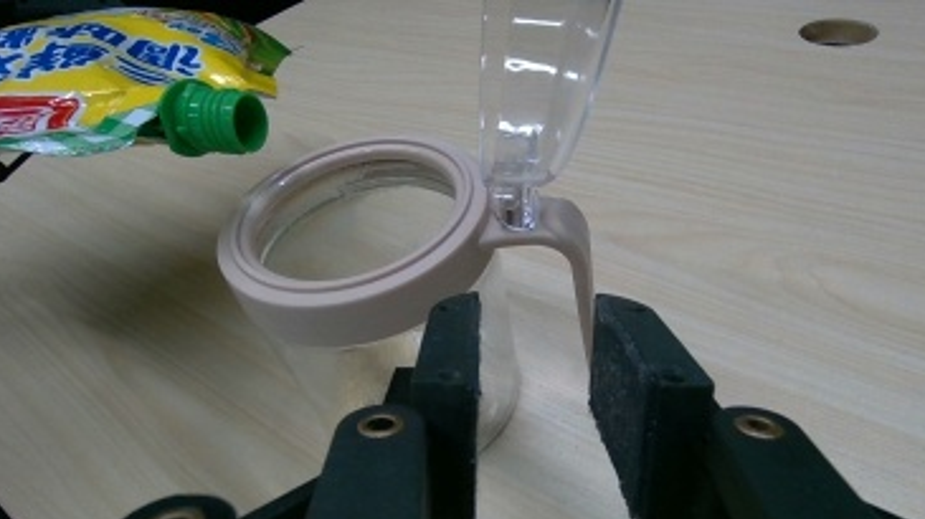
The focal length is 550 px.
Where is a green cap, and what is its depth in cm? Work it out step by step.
Pixel: (214, 120)
Edges: (214, 89), (214, 150)
Size in pixels = 150 − 89 = 61 px
Real size ≈ 1.6 cm
Depth = focal length × real size ÷ size in pixels = 550 × 1.6 ÷ 61 = 14.4 cm
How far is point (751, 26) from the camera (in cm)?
41.9
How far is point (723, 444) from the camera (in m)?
0.068
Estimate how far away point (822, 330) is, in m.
0.218
